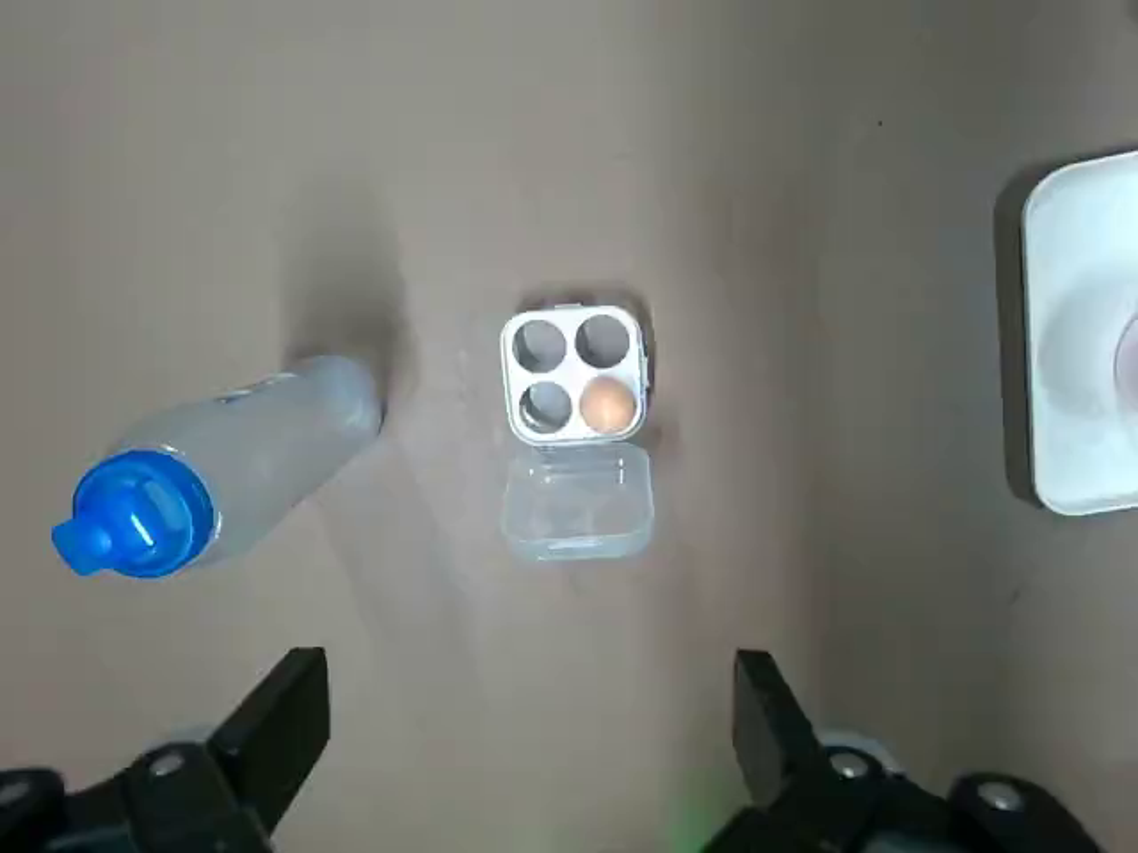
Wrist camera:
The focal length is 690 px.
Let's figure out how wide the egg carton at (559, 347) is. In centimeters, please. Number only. 10.8
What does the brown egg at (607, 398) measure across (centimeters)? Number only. 4.1
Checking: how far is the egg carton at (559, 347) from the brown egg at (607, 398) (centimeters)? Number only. 5.6
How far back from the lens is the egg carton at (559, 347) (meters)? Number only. 0.524
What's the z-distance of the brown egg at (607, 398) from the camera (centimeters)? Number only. 50.7
